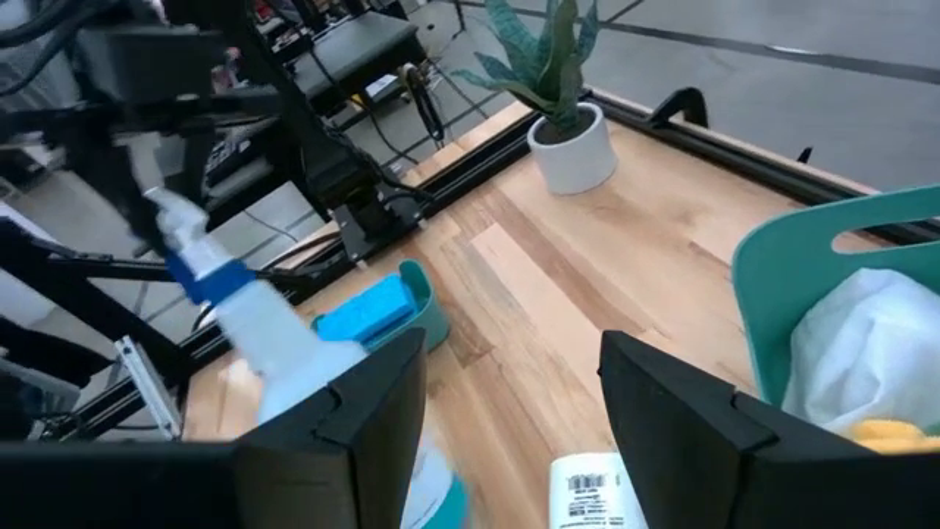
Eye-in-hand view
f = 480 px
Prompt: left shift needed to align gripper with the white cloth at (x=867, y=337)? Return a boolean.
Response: False

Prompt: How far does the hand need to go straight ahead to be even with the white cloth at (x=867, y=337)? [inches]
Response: About 5.8in

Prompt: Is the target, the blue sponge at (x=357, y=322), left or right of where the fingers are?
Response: Left

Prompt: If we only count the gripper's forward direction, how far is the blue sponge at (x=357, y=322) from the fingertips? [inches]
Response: About 13.9in

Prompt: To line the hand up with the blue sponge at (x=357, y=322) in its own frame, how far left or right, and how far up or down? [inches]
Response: 5.1in to the left, then 6.9in down

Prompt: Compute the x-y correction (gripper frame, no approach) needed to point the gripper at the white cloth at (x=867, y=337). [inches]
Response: 8.6in to the right, then 3.1in down

